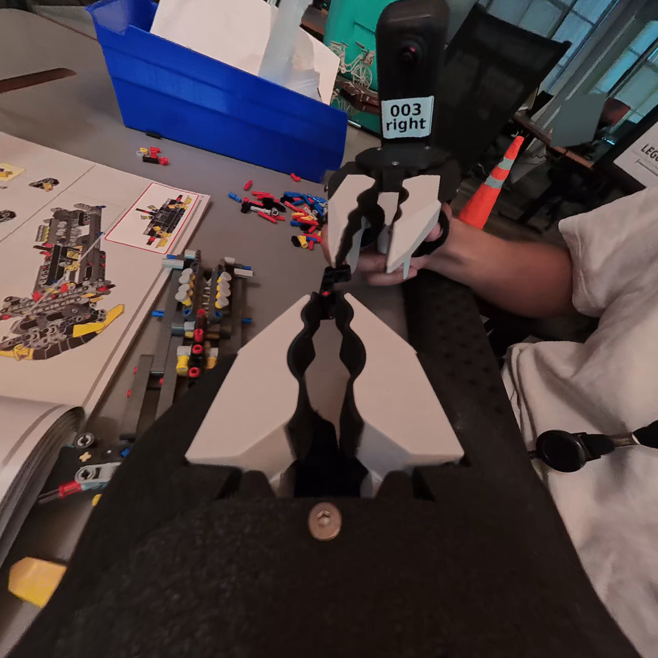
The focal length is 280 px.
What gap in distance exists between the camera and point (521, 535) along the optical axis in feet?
0.168

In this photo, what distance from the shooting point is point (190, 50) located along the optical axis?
0.973 feet

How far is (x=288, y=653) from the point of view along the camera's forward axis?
37mm

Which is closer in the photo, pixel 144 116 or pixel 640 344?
pixel 640 344

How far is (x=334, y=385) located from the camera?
0.757ft

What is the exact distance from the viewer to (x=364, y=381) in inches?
3.34

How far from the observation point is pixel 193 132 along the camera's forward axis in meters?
0.366

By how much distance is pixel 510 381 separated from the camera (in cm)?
33.3

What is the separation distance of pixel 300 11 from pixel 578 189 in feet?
12.442

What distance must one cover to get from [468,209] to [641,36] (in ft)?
18.320

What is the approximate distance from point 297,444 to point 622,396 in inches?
11.60

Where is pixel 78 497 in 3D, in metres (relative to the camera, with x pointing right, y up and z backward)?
(-0.127, -0.085, -0.140)

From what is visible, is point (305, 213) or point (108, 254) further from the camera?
point (305, 213)

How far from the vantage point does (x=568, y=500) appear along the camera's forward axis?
0.729 feet

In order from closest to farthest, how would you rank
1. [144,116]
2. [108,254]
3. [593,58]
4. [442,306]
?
[108,254] < [442,306] < [144,116] < [593,58]

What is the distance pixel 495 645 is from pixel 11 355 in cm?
24.7

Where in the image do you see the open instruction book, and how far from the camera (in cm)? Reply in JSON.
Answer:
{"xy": [71, 256], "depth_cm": 21.6}

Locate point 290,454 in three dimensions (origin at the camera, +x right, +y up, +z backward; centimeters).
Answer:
(-1.0, -3.2, -7.0)
